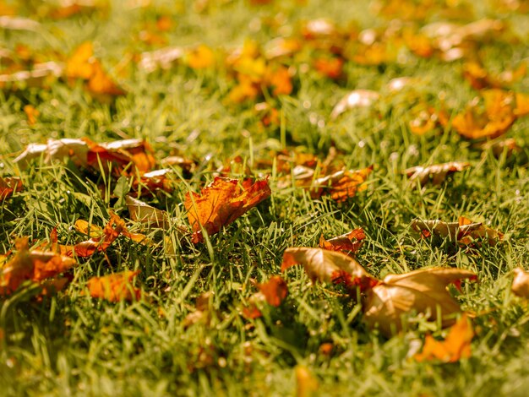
[request] Out of the small leaf fragment near x=449, y=345 and the spot at x=3, y=238, which is closer in?
[reply] small leaf fragment near x=449, y=345
[request] Give the depth of the autumn leaf on grass near x=386, y=290 relative to the camera. Report lengths in centimetres. Just the number.
[reply] 59.3
[request] what depth is the spot at x=503, y=273 at
Report lengths in centimetres. Just the number.
[reply] 64.5
[request] How far do you reckon the small leaf fragment near x=449, y=345 is from the autumn leaf on grass near x=386, y=290? Report lengths in centimetres. Just the number.
[reply] 6.6
[request] In this picture, how far from the camera is the spot at x=353, y=176? Report lengths in centimetres. Just the number.
[reply] 74.1
[request] How far is the spot at x=353, y=176 away from the spot at x=123, y=191? Report lengths in centimetres. Just the number.
[reply] 20.1
